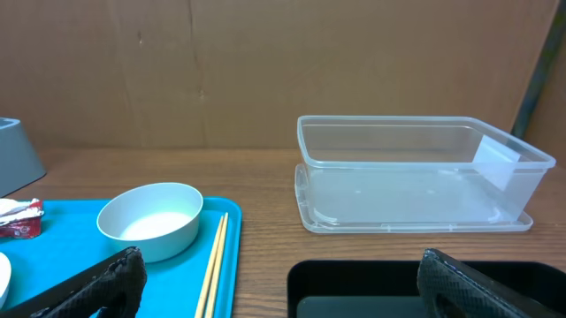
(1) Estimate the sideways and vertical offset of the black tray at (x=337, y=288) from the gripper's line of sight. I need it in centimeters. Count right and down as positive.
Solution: 5.6, 16.8
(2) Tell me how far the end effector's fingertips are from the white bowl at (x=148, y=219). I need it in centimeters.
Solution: 35.5
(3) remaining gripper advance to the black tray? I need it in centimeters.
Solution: 13.6
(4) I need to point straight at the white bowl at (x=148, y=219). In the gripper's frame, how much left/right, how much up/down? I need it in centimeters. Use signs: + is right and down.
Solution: -18.4, 17.0
